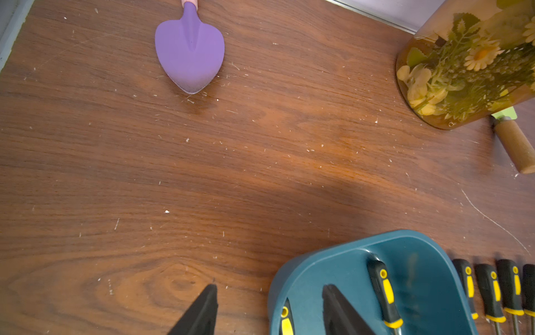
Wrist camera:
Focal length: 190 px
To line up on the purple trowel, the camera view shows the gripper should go up.
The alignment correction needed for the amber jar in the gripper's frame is twenty-two centimetres right and ten centimetres up.
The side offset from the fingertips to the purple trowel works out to nine centimetres left.
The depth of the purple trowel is twenty-one centimetres.
